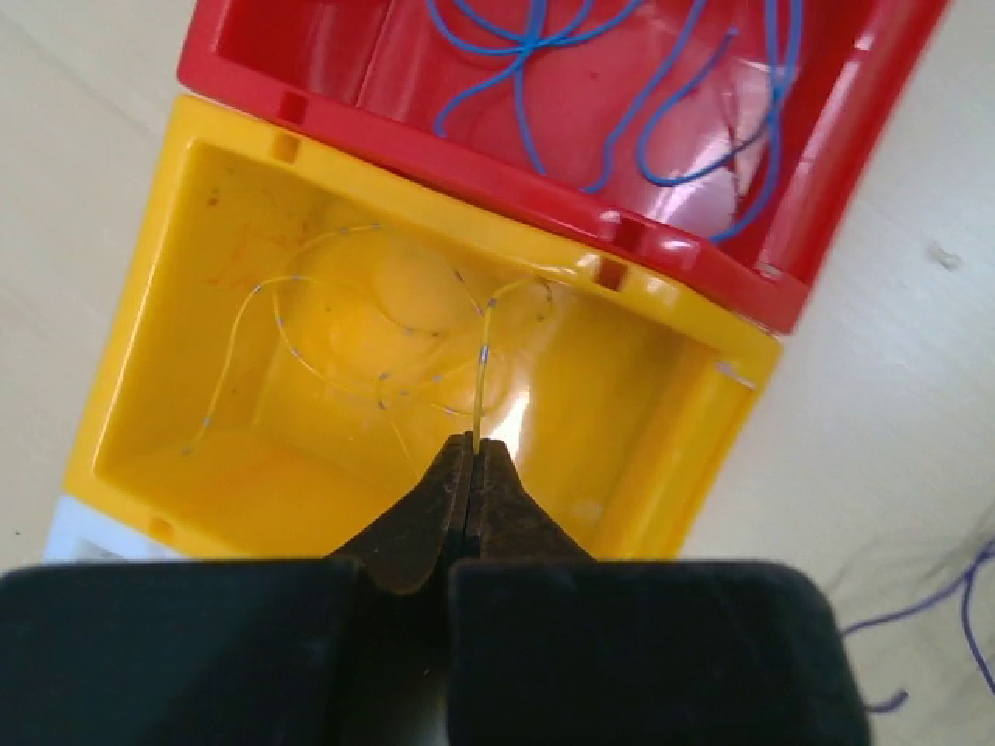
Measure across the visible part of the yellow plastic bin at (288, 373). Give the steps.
True span ≈ 17.5 cm
Opposite edges: (123, 298), (693, 518)
Span in the image = √((693 - 123)² + (518 - 298)²) = 611 px
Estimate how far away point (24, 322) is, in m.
0.26
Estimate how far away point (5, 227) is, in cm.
25.9
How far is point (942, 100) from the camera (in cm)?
19.4
